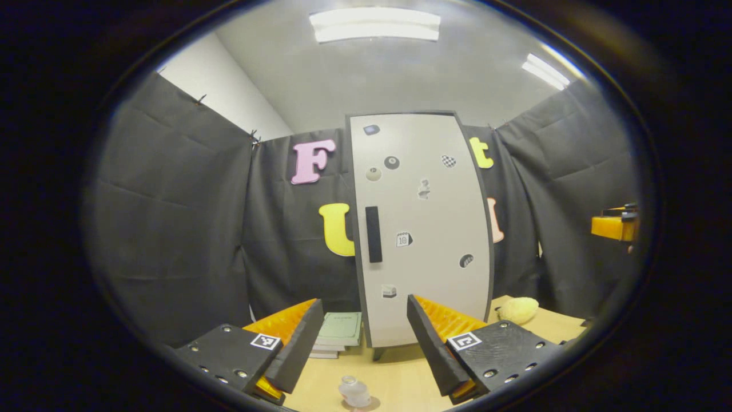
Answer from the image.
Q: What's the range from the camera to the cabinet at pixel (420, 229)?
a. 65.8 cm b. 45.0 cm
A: b
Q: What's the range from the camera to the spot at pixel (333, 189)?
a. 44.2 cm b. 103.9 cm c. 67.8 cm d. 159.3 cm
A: b
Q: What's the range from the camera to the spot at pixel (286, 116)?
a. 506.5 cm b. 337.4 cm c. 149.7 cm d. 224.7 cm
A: d
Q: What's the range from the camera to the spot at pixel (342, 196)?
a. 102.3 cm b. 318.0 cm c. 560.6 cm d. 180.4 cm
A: a
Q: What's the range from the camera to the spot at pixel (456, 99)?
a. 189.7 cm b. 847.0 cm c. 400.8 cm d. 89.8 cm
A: a
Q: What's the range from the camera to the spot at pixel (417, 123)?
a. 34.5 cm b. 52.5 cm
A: b
